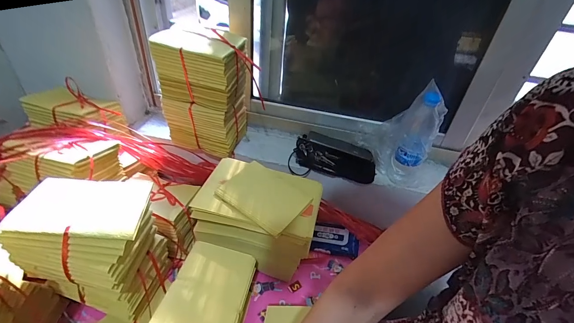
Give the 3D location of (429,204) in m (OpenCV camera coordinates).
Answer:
(0.139, 0.042, 0.286)

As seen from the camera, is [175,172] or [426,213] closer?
[426,213]

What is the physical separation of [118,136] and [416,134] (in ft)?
2.21

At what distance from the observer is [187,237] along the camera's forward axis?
63.9 centimetres

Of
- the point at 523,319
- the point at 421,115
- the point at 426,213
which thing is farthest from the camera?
the point at 421,115

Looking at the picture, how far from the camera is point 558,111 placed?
20.8 centimetres

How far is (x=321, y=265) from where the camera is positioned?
66.9cm

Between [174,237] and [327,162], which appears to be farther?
[327,162]

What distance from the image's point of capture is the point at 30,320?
0.48m

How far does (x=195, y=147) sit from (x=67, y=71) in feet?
1.24

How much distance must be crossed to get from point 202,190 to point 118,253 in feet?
0.67

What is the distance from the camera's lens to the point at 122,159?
69.2 cm

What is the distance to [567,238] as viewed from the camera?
0.610 ft

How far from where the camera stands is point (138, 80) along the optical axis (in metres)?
0.85

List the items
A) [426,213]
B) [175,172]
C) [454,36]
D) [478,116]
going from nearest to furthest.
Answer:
[426,213] → [478,116] → [175,172] → [454,36]

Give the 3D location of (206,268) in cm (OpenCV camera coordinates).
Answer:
(-14.2, 18.9, 51.8)

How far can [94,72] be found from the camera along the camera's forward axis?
738 mm

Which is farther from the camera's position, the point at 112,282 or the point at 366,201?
the point at 366,201

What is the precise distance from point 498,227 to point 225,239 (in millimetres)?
483

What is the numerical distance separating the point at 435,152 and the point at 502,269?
533 mm

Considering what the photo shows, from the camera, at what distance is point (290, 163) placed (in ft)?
2.42

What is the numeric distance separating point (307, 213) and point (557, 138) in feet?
1.38

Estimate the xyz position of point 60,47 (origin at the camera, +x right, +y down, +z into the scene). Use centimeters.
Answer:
(-53.7, -27.1, 69.6)
